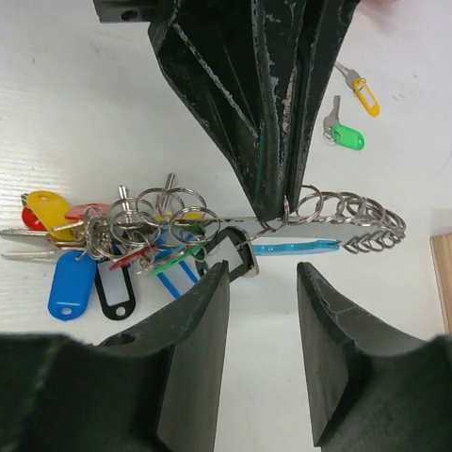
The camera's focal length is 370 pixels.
**Tell me the distance between the camera and the red tag seen at [30, 220]. (Unit: cm) Leave out the unit.**
22.8

**If you measured the blue tag seen at [74, 275] with a tape, what would you get along its longest side (cm)? Leave out the unit.**
4.3

